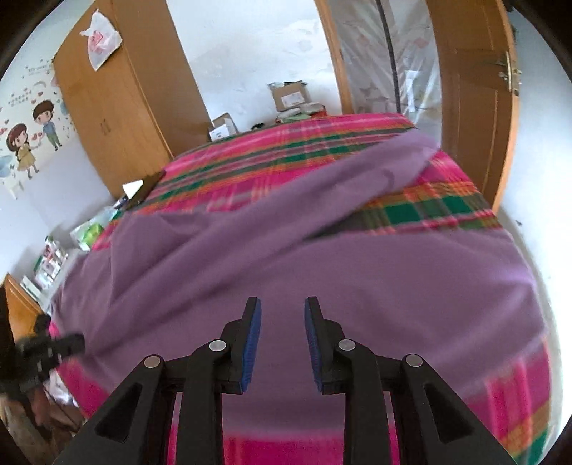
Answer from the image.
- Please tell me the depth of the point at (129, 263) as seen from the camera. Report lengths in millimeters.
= 214
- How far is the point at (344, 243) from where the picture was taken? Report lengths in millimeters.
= 197
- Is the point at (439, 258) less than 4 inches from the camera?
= nope
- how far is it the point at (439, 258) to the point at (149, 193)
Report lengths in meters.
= 0.619
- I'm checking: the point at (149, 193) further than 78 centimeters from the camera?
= nope
